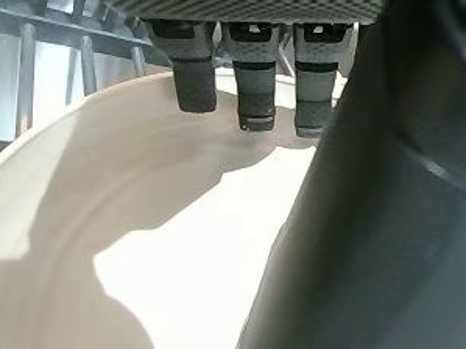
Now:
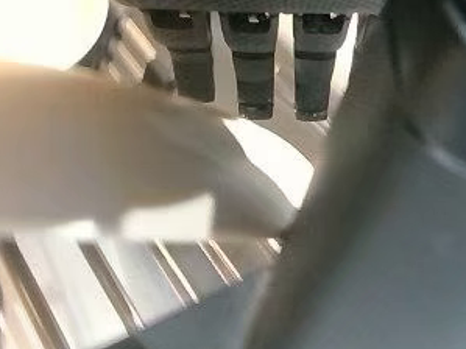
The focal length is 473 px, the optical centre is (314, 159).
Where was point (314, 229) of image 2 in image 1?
on the gripper
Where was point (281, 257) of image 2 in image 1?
on the gripper
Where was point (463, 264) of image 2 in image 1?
moved
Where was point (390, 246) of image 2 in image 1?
moved
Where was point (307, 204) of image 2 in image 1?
on the gripper
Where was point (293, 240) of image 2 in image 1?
on the gripper
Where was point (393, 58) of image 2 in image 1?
on the gripper
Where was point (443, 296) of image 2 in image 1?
moved
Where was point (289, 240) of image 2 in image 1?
on the gripper
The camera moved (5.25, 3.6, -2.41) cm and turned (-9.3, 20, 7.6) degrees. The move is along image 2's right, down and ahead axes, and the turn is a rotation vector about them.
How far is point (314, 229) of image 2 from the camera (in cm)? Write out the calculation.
Same point in image 1: it moves with the camera, so can't triangulate
Estimated depth ≈ 6.4 cm
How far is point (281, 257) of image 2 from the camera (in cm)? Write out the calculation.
Same point in image 1: it moves with the camera, so can't triangulate
Estimated depth ≈ 7.2 cm
